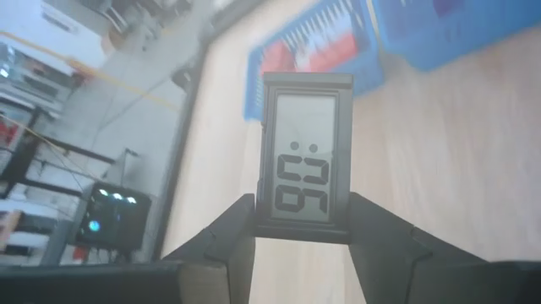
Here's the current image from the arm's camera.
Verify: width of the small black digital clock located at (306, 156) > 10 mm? yes
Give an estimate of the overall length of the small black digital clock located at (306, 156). 58 mm
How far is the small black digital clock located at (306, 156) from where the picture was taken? 96 mm
